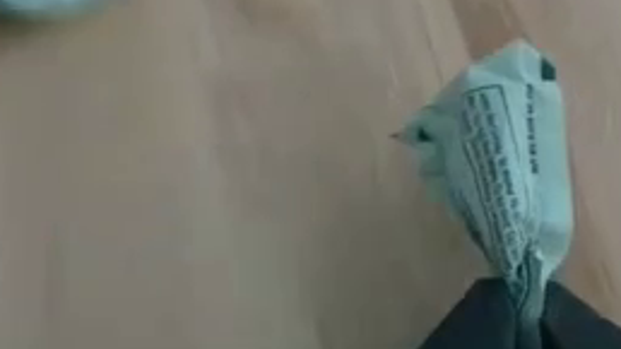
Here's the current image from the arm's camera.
camera to the spot at <415, 107> distance pls
Answer in millimeters. No need to be exact. Number only.
130
camera to the spot at <68, 273> distance pls
Answer in millimeters. No need to be exact. Number only.
118
camera to the spot at <619, 340> distance pls
Answer in millimeters. No need to be exact. Number only.
81
camera to the spot at <172, 49> distance pls
Answer in millimeters. No need to be exact. Number only.
134
